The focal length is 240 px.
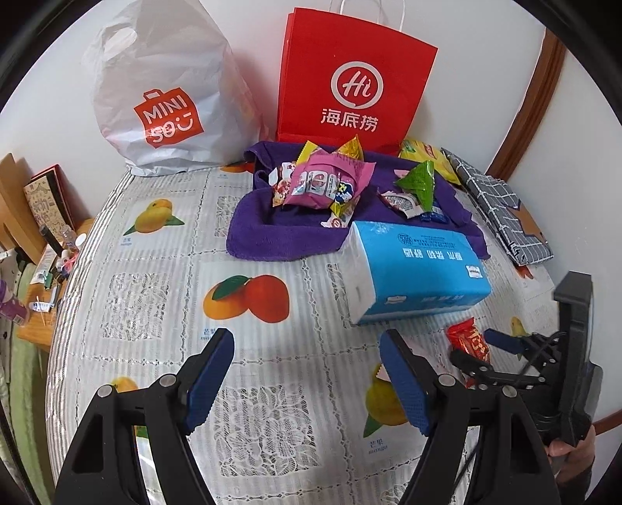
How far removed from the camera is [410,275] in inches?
7.49

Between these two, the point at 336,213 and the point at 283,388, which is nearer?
the point at 283,388

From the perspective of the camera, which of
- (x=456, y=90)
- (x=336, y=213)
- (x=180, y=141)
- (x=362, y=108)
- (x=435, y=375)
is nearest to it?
(x=435, y=375)

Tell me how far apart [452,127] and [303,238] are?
21.41 inches

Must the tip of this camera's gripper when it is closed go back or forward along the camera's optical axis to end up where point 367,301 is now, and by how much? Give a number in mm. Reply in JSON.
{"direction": "forward", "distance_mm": 62}

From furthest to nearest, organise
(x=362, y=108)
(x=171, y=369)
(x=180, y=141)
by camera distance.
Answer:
1. (x=362, y=108)
2. (x=180, y=141)
3. (x=171, y=369)

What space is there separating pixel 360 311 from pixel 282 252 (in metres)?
0.096

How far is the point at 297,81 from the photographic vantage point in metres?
0.270

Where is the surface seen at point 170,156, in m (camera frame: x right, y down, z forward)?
(-0.210, -0.175, 0.292)

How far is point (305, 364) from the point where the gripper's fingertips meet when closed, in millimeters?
76

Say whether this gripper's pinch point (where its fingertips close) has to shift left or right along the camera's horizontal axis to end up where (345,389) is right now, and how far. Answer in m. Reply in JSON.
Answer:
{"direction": "right", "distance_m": 0.032}

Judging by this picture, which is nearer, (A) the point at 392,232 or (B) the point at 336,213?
(A) the point at 392,232

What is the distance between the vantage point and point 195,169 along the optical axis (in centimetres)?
33.5

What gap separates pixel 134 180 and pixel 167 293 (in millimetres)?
252

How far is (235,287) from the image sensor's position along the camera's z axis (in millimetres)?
225

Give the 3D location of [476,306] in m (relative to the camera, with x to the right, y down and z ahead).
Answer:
(0.224, 0.048, 0.256)

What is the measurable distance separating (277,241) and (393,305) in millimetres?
125

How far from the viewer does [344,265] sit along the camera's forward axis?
0.248m

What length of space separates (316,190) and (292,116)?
0.176 meters

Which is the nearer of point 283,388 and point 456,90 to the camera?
point 283,388

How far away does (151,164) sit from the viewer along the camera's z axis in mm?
296

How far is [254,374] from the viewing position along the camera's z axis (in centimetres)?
18.0

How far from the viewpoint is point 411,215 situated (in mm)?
298

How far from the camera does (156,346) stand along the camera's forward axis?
0.575 feet

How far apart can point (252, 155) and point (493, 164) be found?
2.387 ft

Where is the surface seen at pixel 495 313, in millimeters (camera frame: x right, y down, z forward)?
(263, 61, 253)

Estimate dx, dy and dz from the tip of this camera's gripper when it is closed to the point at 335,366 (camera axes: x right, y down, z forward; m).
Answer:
(0.025, 0.049, 0.064)
